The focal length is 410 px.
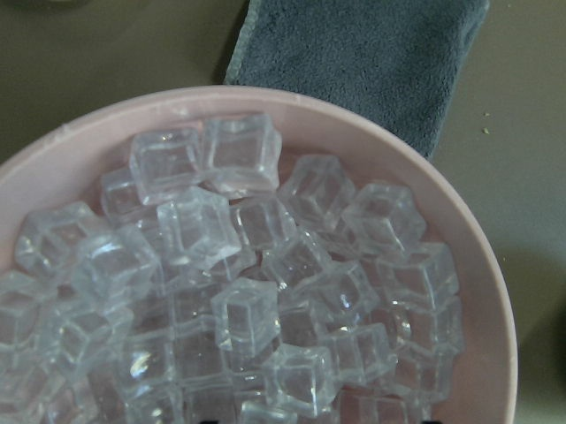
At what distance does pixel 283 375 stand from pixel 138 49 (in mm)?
174

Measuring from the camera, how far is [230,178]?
0.147 metres

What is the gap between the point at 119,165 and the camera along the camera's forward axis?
0.153 m

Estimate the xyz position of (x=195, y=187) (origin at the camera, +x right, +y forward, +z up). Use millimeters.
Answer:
(-33, 151, 9)

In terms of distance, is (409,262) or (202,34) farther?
(202,34)

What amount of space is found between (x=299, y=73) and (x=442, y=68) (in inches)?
3.21

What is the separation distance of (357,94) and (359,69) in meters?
0.014

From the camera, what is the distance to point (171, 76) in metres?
0.214

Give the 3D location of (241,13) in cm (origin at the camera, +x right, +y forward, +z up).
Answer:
(-2.3, 22.0, 10.6)

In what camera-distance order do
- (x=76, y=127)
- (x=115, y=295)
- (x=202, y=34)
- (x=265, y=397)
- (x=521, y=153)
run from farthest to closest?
(x=521, y=153) > (x=202, y=34) > (x=265, y=397) > (x=115, y=295) > (x=76, y=127)

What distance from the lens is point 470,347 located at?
0.544ft

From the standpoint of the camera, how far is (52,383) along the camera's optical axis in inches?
6.03

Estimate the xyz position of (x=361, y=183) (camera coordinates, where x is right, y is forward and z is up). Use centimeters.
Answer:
(3.1, 16.3, 1.1)

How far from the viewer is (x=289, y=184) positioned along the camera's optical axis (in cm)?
16.6

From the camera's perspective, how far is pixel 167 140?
144 millimetres

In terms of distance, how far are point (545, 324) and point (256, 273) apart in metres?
0.218

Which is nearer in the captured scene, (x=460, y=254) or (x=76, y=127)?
(x=76, y=127)

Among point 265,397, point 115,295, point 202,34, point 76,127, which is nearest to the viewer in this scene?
point 76,127

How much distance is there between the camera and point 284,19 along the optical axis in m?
0.216

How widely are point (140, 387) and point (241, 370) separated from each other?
0.043 m

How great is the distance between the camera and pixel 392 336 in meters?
0.176

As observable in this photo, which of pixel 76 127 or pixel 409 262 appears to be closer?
pixel 76 127

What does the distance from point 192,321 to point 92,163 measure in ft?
0.246
